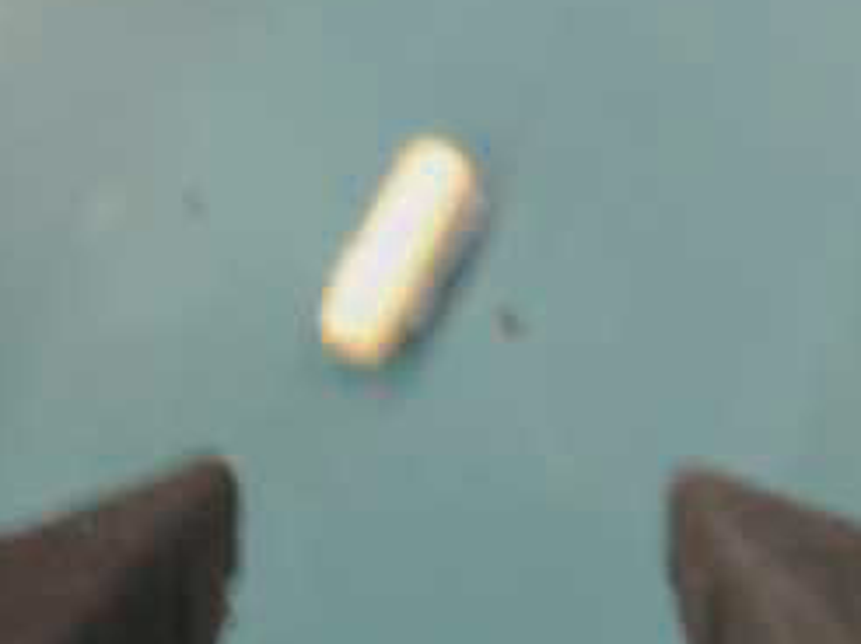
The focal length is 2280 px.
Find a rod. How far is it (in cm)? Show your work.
Position in the image: (400, 250)
Edge pixels: (343, 366), (468, 147)
Size in pixels = √((468 − 343)² + (366 − 147)²) = 252 px
Physical size ≈ 2.7 cm
Distance from the camera = focal length × physical size / size in pixels = 2280 × 2.7 / 252 = 24.4 cm
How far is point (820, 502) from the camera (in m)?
0.24
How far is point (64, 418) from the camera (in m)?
0.24
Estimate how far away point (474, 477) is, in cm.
23.6
